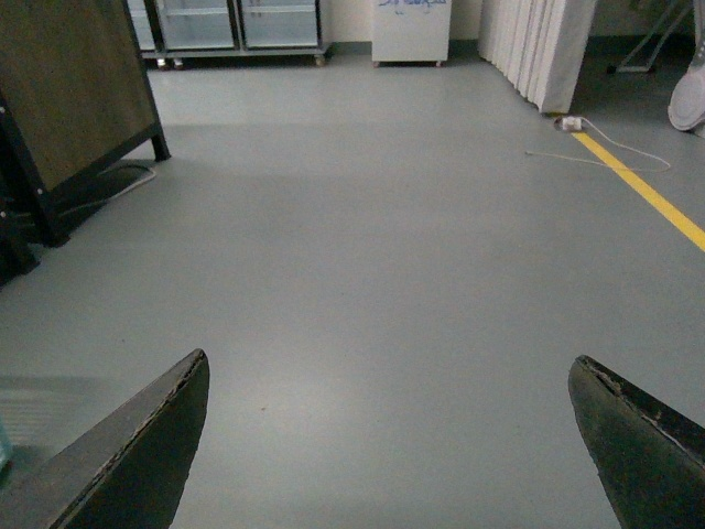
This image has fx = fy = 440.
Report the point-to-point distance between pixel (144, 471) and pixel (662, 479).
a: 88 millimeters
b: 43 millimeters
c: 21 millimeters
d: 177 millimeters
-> a: 88 millimeters
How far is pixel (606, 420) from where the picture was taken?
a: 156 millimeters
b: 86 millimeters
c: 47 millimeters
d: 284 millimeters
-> b: 86 millimeters
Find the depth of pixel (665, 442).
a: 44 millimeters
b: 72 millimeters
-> b: 72 millimeters
